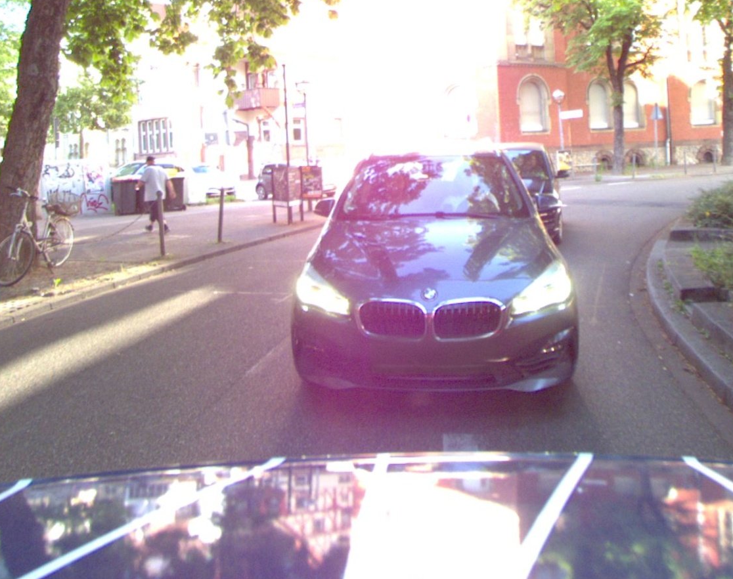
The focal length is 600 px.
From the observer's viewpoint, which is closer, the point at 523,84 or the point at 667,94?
the point at 523,84

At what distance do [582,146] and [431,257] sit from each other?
27.1m

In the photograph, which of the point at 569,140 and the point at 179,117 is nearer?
the point at 569,140

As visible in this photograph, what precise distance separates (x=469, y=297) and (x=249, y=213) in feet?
46.9

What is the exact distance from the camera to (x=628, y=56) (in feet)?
78.4

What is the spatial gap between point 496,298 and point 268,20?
25.9 ft

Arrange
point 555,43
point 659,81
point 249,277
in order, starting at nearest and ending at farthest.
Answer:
point 249,277 → point 555,43 → point 659,81

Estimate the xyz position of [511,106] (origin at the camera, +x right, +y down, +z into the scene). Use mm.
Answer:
(6625, -8132, 25653)

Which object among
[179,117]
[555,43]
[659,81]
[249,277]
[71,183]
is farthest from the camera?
[179,117]

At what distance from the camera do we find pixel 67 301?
24.4 ft

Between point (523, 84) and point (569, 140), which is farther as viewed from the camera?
point (569, 140)

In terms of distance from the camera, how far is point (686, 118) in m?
29.7

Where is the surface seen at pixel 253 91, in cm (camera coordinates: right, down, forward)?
(-764, -1338, 3927)

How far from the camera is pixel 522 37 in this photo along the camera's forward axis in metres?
25.7

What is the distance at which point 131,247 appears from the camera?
11262mm

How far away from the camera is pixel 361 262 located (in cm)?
391

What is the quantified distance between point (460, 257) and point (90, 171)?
1662cm

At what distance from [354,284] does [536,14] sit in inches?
888

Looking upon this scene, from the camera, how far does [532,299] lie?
3521mm

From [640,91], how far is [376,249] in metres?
30.4

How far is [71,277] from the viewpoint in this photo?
8754mm

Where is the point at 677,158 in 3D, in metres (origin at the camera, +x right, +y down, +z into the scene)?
(16.31, -6.70, 29.92)

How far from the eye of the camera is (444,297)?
11.6 ft
